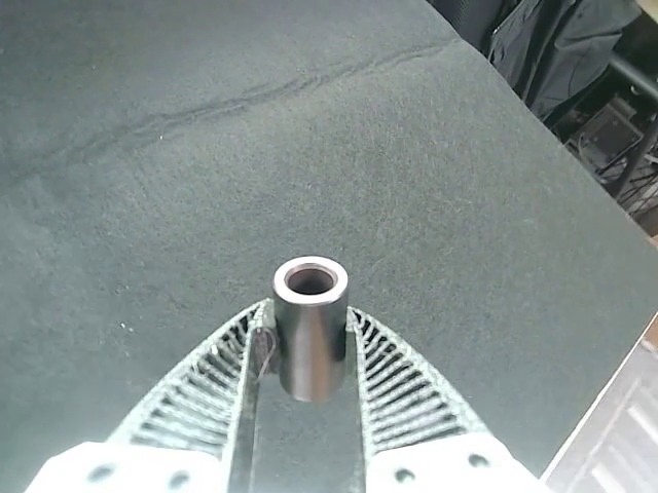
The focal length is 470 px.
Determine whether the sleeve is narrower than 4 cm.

Yes.

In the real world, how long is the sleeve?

4.1 cm.

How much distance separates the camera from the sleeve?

12.1 cm.

